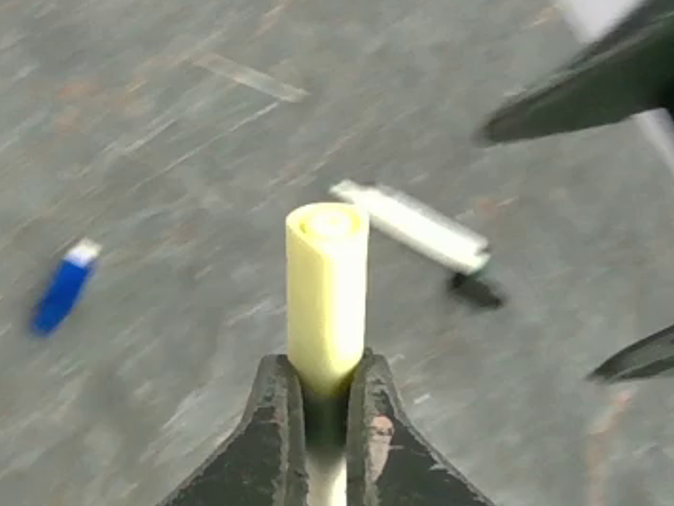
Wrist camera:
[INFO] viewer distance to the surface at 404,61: 21.2 in
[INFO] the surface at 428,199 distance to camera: 19.3 in
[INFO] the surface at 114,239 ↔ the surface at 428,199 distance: 8.0 in
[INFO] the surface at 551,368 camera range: 19.1 in
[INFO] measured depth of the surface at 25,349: 12.4 in
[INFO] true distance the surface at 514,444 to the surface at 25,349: 10.1 in
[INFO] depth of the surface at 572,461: 18.0 in
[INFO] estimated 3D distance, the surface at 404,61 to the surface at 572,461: 10.7 in
